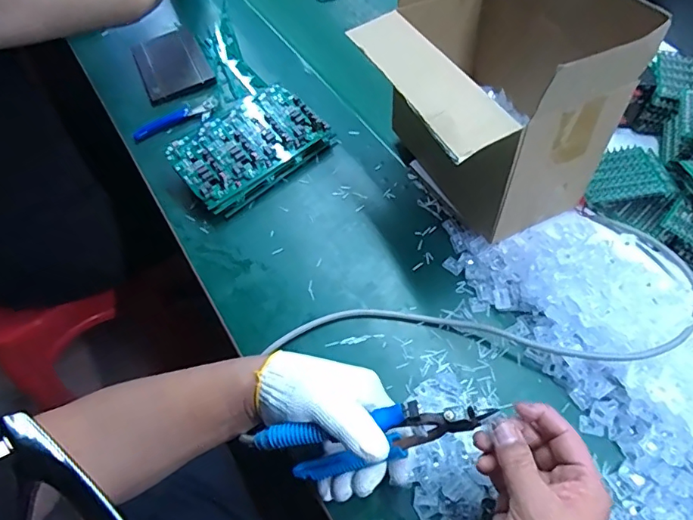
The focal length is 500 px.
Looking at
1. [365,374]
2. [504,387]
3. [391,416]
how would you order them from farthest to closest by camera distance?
[504,387] → [365,374] → [391,416]

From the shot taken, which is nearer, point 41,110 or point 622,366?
point 622,366

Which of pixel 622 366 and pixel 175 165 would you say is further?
pixel 175 165

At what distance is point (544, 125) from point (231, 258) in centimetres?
36.3

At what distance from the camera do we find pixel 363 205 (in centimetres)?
62.6

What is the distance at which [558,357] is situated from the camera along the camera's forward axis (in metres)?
0.494

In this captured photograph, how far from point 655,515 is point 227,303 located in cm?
44.1

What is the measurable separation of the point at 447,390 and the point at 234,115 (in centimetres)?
42.8

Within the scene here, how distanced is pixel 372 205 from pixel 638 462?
380 millimetres

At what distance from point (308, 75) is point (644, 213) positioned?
0.479 metres

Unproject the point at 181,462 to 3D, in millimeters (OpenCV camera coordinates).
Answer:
(-145, 179, 446)

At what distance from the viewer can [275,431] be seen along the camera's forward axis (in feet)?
1.308

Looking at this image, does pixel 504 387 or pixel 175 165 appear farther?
pixel 175 165

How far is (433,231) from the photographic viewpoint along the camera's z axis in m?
0.597

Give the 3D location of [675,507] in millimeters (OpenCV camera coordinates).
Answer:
(273, 206, 419)

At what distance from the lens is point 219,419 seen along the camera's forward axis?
437 millimetres

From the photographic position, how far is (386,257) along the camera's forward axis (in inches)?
23.09

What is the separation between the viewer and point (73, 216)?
2.656 feet

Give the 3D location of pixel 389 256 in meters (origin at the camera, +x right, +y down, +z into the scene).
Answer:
(0.050, -0.004, 0.587)

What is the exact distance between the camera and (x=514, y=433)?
0.381m

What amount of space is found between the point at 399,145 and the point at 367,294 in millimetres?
241

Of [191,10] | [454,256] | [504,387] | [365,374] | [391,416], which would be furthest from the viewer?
[191,10]

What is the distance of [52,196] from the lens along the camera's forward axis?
2.556 ft
